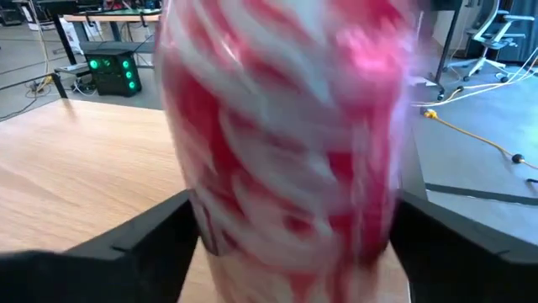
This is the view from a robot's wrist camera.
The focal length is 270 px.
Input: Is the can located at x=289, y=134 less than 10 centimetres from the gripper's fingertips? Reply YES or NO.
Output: YES
